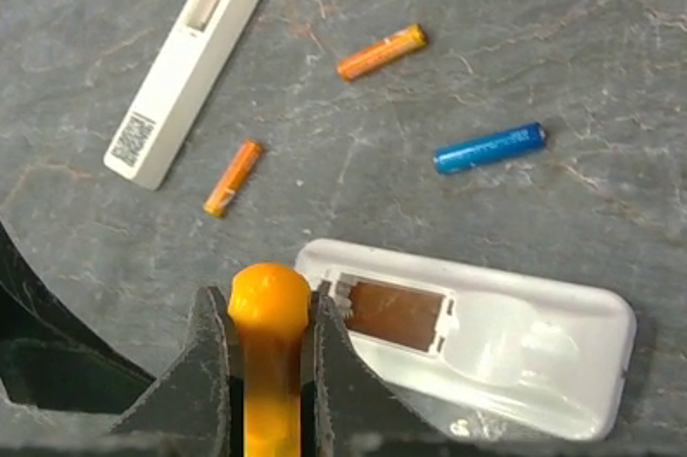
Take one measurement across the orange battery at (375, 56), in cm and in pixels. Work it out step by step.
True span ≈ 4.3 cm
Edges: (340, 74), (424, 32)
Span in pixels = √((424 − 340)² + (74 − 32)²) = 94 px
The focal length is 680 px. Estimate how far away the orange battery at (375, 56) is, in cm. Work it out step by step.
Depth = focal length × true span ÷ span in pixels = 680 × 4.3 ÷ 94 = 31.1 cm
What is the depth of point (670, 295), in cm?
21.5
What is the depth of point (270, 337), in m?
0.124
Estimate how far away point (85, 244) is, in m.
0.409
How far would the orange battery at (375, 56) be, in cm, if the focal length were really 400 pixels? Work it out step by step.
Depth = focal length × true span ÷ span in pixels = 400 × 4.3 ÷ 94 = 18.3 cm
